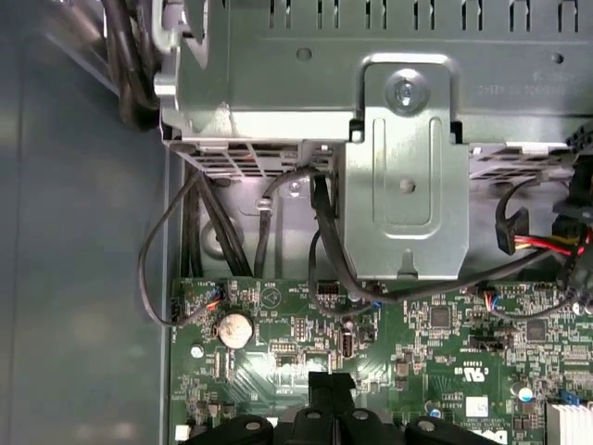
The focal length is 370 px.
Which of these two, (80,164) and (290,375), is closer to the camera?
(80,164)

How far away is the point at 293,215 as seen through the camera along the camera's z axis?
0.775 ft

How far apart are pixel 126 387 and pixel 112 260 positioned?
62mm

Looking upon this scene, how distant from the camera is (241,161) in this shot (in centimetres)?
18.6

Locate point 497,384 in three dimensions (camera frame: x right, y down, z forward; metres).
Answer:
(0.121, 0.094, 0.218)

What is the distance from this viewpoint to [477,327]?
8.63 inches

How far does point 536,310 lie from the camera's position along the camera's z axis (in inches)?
8.64

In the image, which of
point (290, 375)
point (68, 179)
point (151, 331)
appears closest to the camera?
point (68, 179)

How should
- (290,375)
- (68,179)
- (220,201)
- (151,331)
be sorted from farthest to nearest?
(220,201) → (290,375) → (151,331) → (68,179)

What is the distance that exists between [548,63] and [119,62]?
0.162 m

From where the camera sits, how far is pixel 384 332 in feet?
0.720

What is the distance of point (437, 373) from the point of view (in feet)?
0.717

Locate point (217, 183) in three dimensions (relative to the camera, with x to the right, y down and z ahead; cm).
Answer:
(-5.0, -2.9, 23.5)

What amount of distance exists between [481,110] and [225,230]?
154 mm

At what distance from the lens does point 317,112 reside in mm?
144

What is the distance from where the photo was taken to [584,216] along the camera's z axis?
0.139 meters

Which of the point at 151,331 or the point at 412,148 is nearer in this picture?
the point at 412,148

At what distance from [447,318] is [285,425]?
14.7cm

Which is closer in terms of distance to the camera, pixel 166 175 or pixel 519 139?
pixel 519 139

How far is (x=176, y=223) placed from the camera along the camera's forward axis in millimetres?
230

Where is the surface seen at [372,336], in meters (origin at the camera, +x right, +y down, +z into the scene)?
(0.046, 0.064, 0.217)

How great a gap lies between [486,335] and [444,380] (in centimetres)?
3.7

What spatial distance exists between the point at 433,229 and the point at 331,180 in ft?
0.164
